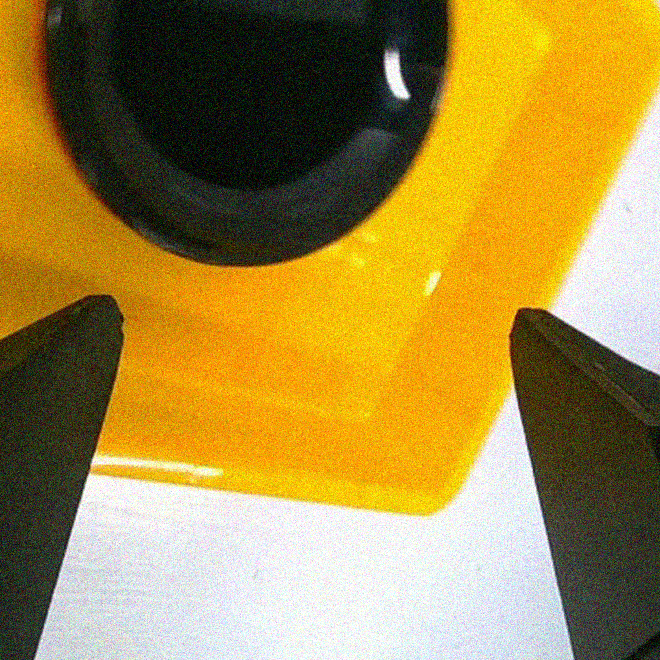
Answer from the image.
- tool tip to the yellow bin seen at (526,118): 24.3 cm
